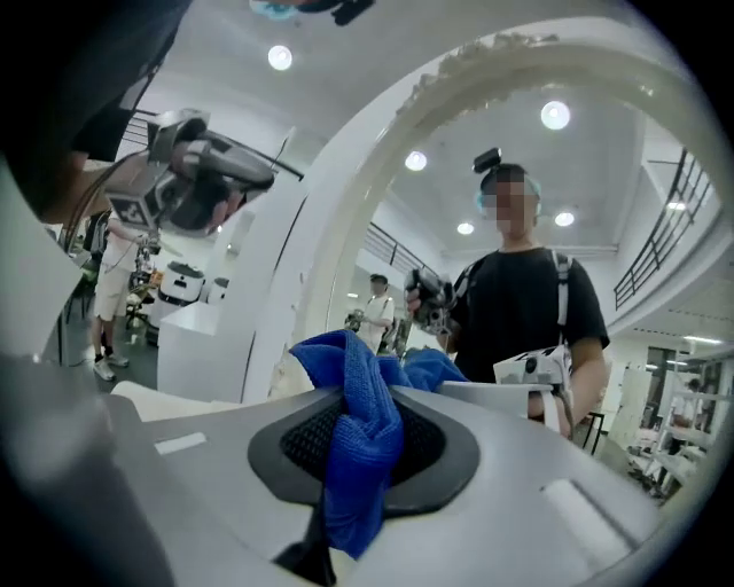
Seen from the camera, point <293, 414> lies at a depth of 6 cm.
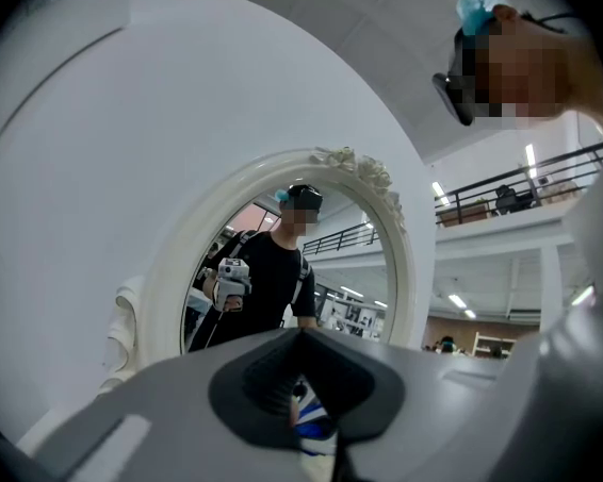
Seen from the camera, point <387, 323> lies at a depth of 37 cm.
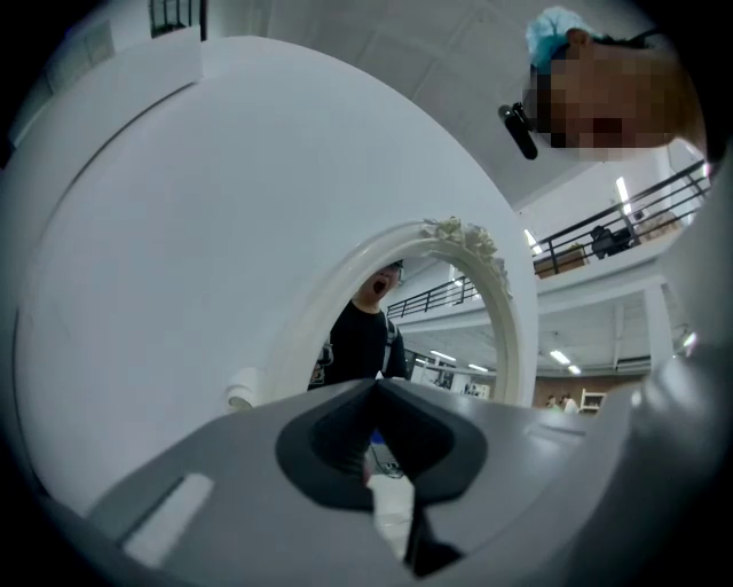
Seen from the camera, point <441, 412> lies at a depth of 6 cm.
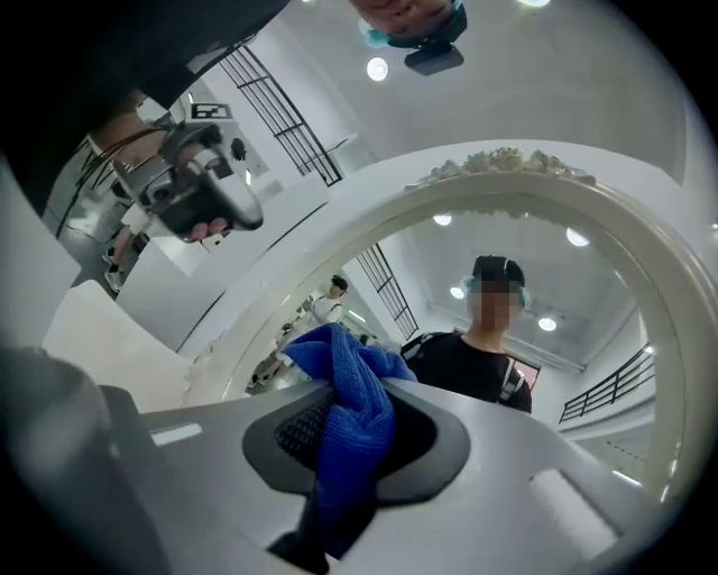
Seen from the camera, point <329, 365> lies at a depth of 10 cm.
